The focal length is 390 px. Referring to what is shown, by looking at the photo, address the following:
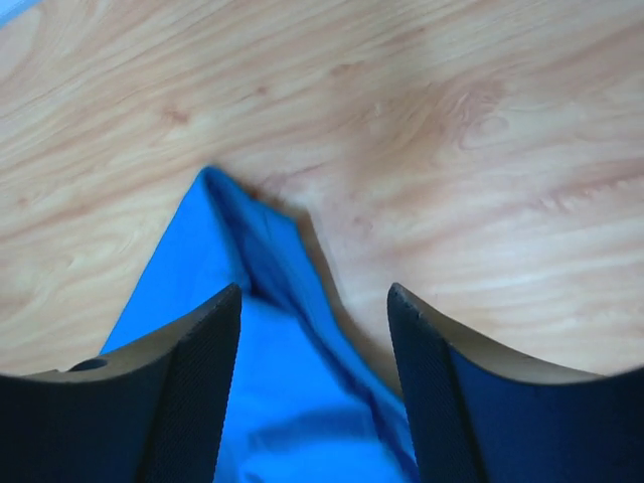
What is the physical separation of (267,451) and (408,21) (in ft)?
0.961

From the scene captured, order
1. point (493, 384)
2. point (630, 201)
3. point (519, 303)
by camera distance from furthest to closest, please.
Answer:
point (519, 303), point (630, 201), point (493, 384)

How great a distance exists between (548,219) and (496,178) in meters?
0.035

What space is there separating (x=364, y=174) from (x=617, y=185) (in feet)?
0.404

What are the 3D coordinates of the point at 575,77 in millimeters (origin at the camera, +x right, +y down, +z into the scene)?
(118, -74, 176)

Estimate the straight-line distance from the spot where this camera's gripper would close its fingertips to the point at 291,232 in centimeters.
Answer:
8.5

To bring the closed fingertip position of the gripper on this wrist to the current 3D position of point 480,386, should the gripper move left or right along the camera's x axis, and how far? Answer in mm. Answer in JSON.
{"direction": "right", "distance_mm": 28}

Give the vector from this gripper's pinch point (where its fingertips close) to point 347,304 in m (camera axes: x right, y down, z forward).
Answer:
(0.020, 0.020, 0.095)

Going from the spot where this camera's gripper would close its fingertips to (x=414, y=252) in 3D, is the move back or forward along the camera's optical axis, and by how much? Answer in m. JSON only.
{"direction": "forward", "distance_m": 0.074}

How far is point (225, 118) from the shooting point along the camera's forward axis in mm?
224

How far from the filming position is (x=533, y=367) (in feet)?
0.231

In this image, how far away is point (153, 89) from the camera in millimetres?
229

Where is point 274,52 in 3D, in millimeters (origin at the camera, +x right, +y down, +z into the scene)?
(-23, -99, 205)

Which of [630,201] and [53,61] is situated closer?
[630,201]

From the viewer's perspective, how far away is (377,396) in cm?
24.6

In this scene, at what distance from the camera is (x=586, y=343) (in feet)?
0.707

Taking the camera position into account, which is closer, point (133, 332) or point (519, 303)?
point (519, 303)

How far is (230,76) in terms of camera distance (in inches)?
8.47

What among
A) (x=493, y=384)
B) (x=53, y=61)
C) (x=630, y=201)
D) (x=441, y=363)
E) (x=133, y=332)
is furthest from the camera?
(x=133, y=332)

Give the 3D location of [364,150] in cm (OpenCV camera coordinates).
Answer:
(2.6, -4.8, 21.1)

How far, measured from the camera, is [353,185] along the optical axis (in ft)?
0.718

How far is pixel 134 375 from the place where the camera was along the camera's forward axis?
0.065 m

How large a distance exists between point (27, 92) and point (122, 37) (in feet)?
0.272

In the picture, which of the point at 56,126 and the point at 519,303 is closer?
the point at 519,303

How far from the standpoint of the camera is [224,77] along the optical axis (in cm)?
21.6

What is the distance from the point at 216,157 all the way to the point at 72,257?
0.147 metres

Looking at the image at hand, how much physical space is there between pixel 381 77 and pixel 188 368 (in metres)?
0.168
